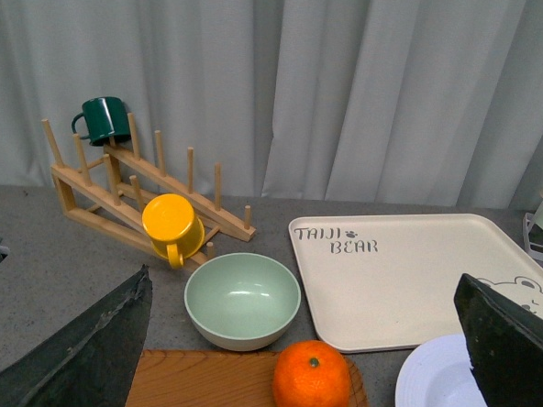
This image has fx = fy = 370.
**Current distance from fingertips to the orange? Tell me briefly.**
Something like 24.9 cm.

